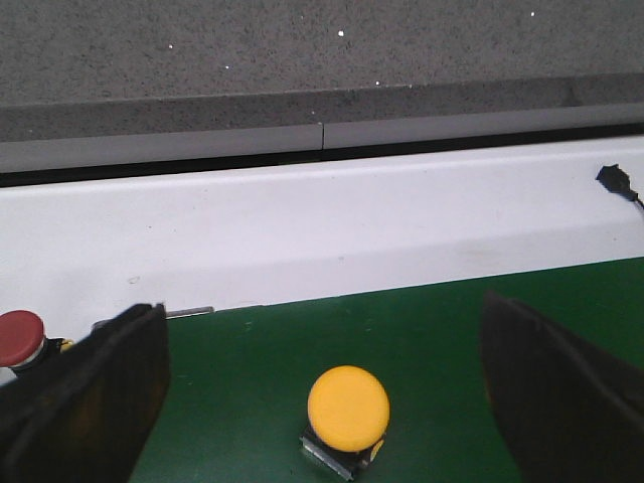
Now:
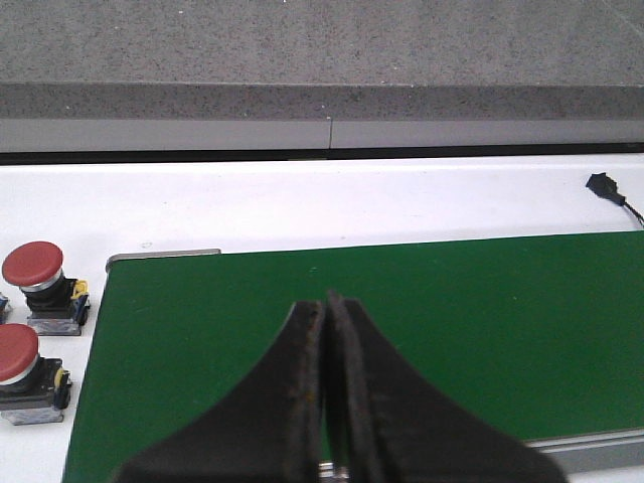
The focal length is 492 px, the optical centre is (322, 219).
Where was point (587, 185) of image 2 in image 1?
[597, 178]
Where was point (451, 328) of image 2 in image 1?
[461, 389]
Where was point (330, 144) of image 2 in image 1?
[323, 145]
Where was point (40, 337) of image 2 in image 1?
hidden
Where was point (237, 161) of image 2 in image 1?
[223, 169]
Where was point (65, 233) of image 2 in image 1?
[46, 271]
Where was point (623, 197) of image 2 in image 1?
[635, 194]
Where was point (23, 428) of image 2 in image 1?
out of view
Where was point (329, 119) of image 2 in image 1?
[321, 124]
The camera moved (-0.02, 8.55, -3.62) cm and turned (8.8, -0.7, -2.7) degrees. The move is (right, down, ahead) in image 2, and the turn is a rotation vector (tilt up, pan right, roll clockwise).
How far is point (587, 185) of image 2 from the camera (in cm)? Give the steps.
Same point in image 1: (597, 178)
Lens distortion: small
Without the rotation = (597, 178) rotated by (-8.8, 0.7, 2.7) degrees = (605, 267)
Disparity in y = 267 - 185 = 82 px
Pixels from centre = 267 - 219 = 48 px
Depth = (focal length * move down - pixels from centre * move ahead) / disparity = (492 * 8.55 - 48 * (-3.62)) / 82 = (4206.6 - (-173.76)) / 82 = 4380.36 / 82 = 53.4 cm
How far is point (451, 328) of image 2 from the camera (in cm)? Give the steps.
Same point in image 1: (461, 389)
Lens distortion: small
Without the rotation = (461, 389) rotated by (-8.8, 0.7, 2.7) degrees = (467, 487)
Disparity in y = 487 - 328 = 159 px
Pixels from centre = 487 - 219 = 268 px
Depth = (focal length * move down - pixels from centre * move ahead) / disparity = (492 * 8.55 - 268 * (-3.62)) / 159 = (4206.6 - (-970.16)) / 159 = 5176.76 / 159 = 32.6 cm
